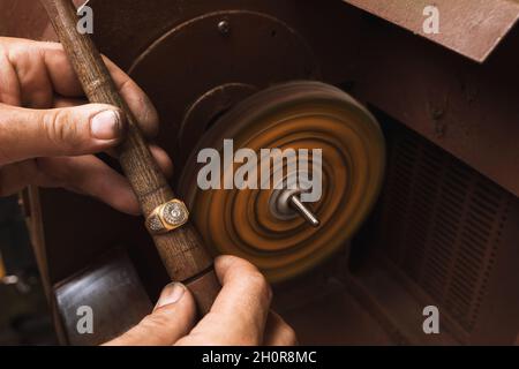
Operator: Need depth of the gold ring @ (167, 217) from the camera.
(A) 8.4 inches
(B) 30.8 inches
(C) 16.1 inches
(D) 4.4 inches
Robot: C
